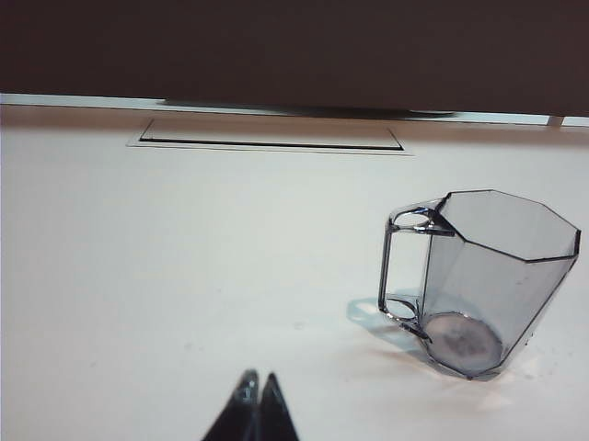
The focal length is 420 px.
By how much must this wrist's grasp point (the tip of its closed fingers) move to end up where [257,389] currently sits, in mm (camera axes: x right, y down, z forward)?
(-19, 66, 165)

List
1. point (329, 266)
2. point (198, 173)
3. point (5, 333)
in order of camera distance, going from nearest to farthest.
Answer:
point (5, 333) → point (329, 266) → point (198, 173)

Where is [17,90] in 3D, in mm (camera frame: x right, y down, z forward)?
(-451, -208, 663)

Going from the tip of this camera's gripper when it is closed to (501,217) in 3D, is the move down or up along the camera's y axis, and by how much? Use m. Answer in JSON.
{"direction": "up", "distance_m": 0.041}

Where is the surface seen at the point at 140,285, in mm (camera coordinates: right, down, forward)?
(-129, 51, 334)

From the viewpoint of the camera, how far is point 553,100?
0.720 m

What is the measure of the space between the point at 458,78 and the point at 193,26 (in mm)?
425

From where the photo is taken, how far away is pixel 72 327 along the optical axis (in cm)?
29.3

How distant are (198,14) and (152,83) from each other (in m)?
0.132

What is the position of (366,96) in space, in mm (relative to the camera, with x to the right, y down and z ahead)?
(107, -208, 698)

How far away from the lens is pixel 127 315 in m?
0.306

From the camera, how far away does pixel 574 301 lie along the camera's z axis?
13.73 inches

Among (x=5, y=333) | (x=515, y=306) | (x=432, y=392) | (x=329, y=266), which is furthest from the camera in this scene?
(x=329, y=266)

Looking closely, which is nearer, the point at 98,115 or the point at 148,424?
the point at 148,424

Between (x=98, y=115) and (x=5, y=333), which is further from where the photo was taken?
(x=98, y=115)

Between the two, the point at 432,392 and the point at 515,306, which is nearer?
the point at 515,306

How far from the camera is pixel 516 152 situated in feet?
2.077

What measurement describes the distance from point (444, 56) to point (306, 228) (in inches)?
16.70

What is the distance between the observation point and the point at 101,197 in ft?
1.476

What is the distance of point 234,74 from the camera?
26.23 inches

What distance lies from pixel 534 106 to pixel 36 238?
757mm

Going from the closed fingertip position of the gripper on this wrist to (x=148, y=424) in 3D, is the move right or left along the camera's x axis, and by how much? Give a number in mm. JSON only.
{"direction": "left", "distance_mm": 77}

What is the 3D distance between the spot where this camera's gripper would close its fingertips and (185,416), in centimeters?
17.5

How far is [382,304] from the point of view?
0.287 metres

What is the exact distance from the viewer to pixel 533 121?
2.515 ft

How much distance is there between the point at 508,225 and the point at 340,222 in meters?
0.180

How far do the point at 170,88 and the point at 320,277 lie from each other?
1.546 ft
